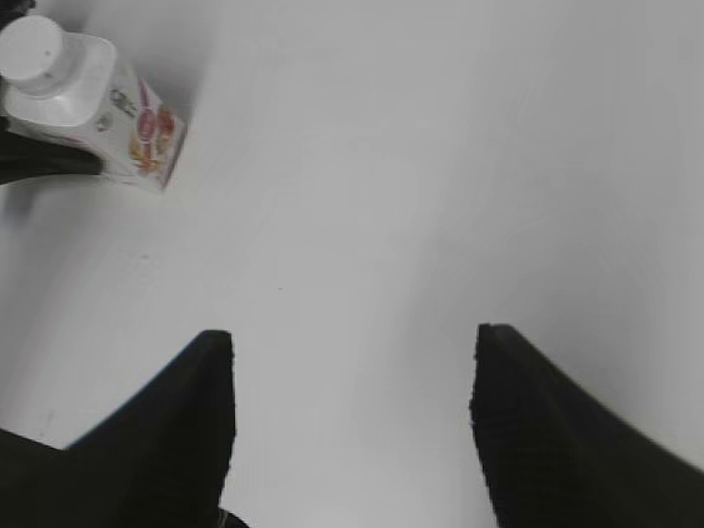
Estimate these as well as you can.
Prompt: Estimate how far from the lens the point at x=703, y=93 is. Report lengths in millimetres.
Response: 388 millimetres

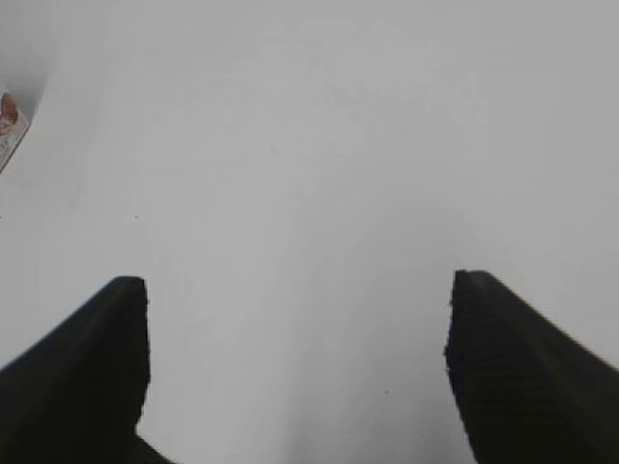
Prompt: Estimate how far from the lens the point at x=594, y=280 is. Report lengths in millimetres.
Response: 374 millimetres

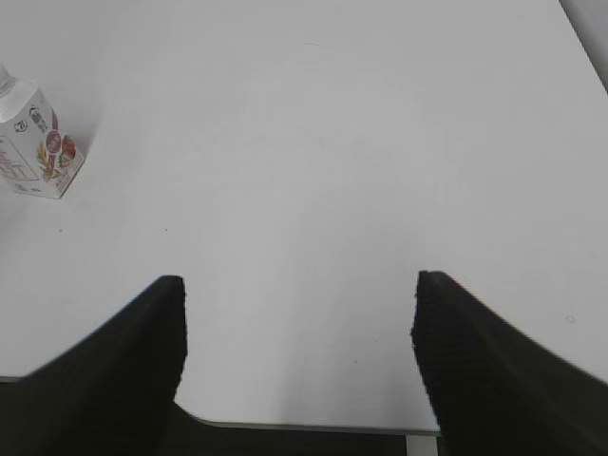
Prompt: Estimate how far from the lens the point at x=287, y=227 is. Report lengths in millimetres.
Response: 410 millimetres

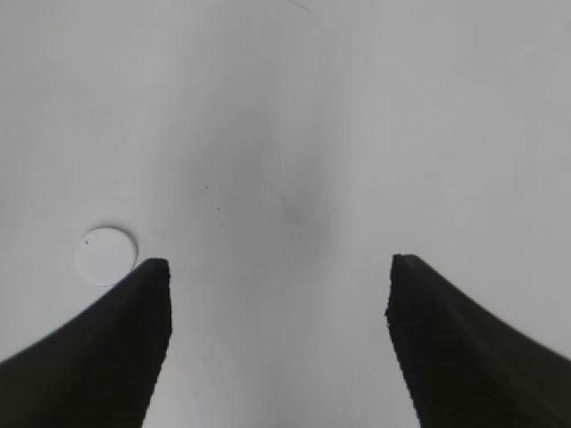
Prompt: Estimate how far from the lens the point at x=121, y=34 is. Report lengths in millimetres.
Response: 314 millimetres

